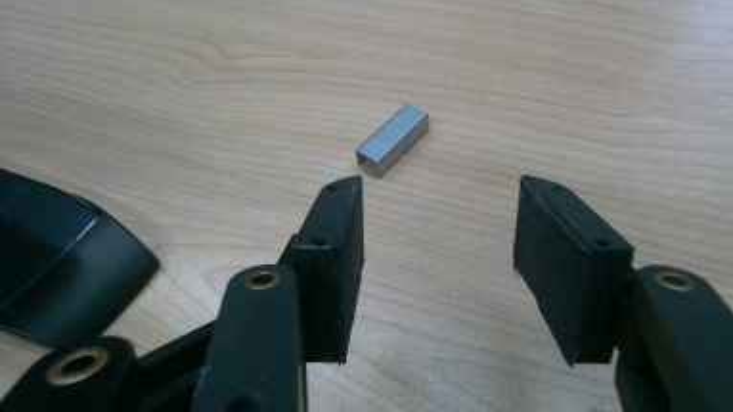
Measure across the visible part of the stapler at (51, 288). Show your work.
Physical size ≈ 5.0 cm
Opposite edges: (32, 339), (86, 201)
Apparent size = √((86 - 32)² + (339 - 201)²) = 148 px
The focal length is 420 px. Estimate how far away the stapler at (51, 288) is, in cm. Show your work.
Depth = focal length · physical size / apparent size = 420 · 5.0 / 148 = 14.2 cm
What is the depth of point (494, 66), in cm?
21.5
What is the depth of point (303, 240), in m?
0.07
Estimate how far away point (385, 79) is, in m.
0.21
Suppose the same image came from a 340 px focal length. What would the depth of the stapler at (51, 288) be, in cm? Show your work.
Depth = focal length · physical size / apparent size = 340 · 5.0 / 148 = 11.5 cm
